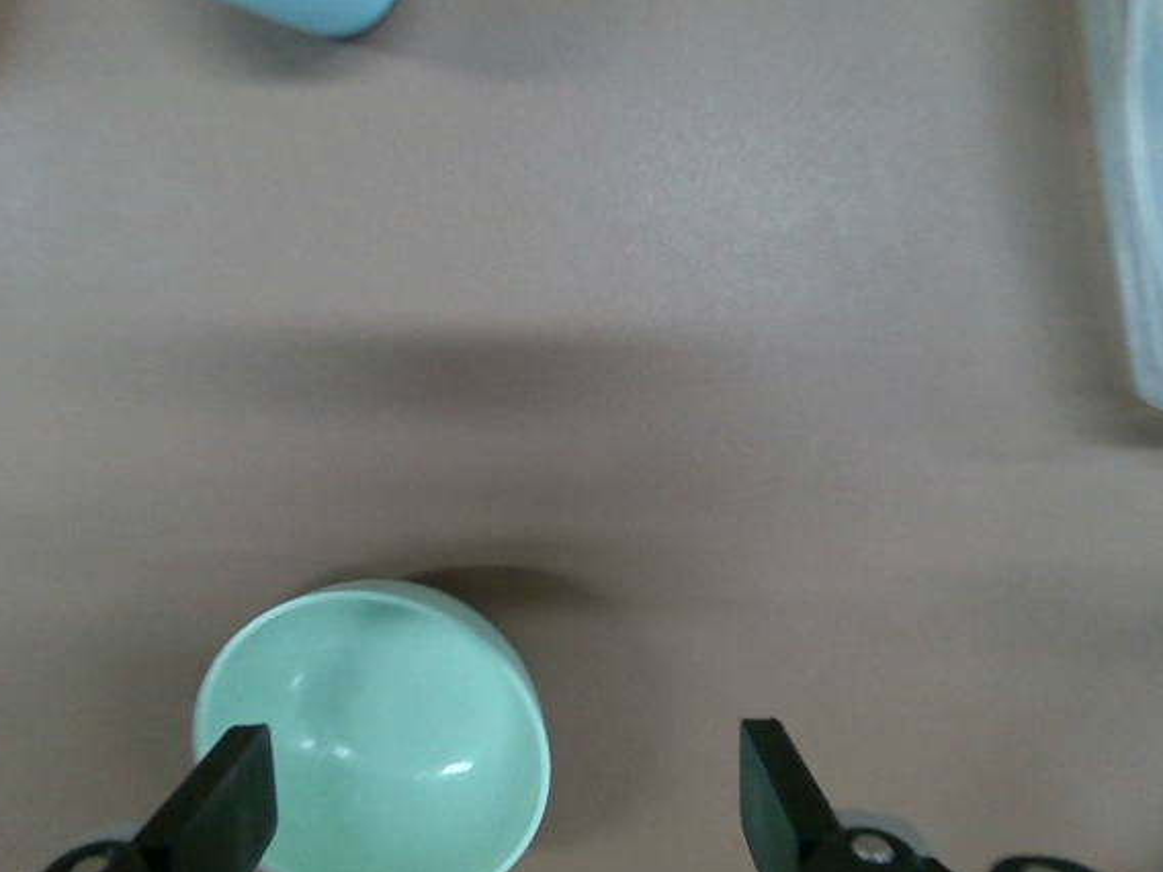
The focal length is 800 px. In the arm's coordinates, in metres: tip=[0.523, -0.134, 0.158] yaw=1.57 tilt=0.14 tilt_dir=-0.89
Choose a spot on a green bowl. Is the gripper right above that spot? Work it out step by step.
Green bowl: pixel (396, 701)
Where the gripper would land: (574, 508)
Error right in the image ≈ -0.079 m
Error up in the image ≈ -0.087 m
Image right, in the arm's axes = (cos(yaw), sin(yaw)) = (cos(1.57), sin(1.57)) = (0.001, 1.000)
Image up, in the arm's axes = (-sin(yaw), cos(yaw)) = (-1.000, 0.001)
Move = error right · image right + error up · image up = -0.079 · (0.001, 1.000) + (-0.087) · (-1.000, 0.001) = (0.087, -0.079) m
Target = tip + move = (0.523, -0.134) + (0.087, -0.079) = (0.610, -0.213) m
Distance to move = √(0.087² + (-0.079)²) = 0.118 m
Lined up (within 0.02 m)? 0.118 ≥ 0.02, so no
